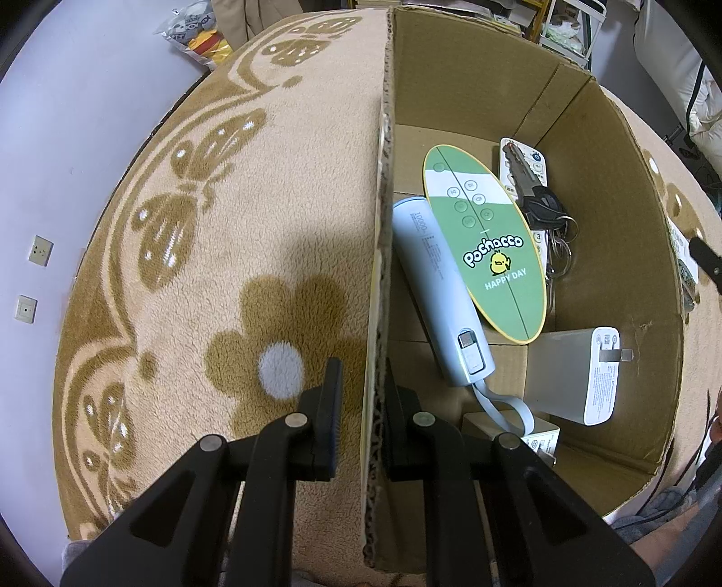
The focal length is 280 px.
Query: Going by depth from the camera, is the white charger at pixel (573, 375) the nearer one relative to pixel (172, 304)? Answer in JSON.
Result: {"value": true}
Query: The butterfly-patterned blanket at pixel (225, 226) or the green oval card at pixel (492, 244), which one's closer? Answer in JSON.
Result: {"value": "green oval card"}
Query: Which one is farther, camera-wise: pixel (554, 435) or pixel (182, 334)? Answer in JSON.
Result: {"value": "pixel (182, 334)"}
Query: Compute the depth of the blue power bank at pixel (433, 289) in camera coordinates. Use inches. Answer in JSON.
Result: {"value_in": 5.6}
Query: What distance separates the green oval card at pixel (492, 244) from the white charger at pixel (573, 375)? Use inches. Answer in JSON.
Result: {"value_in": 3.4}
